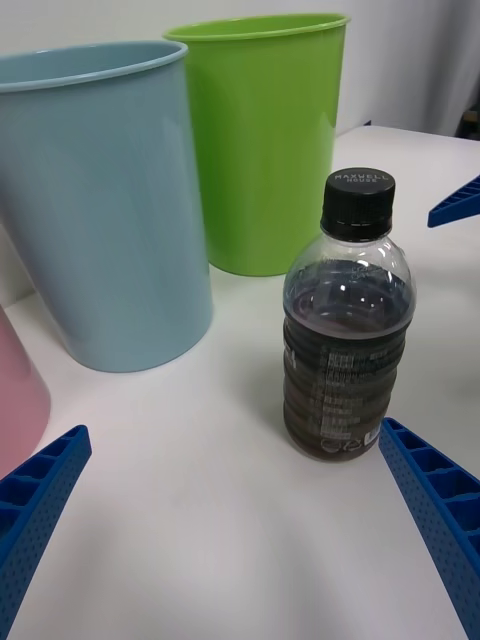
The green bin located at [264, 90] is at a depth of 32 cm.
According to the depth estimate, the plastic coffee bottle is 19 cm from the camera.
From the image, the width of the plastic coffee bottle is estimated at 6 cm.
